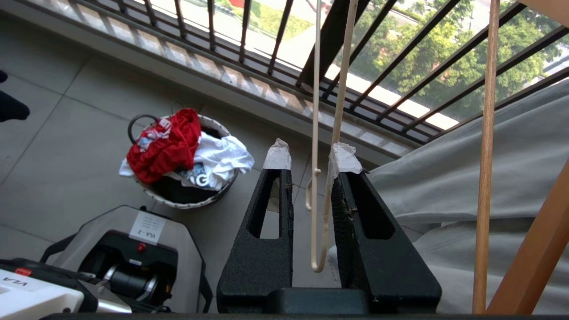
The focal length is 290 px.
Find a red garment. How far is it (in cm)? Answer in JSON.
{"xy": [169, 154], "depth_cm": 93.0}
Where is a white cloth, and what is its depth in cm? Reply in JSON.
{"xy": [425, 183], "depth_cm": 67.5}
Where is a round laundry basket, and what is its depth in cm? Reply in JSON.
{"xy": [212, 127], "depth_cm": 110.8}
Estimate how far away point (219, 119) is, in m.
1.434
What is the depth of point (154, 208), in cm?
128.6
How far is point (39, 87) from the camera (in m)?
1.322
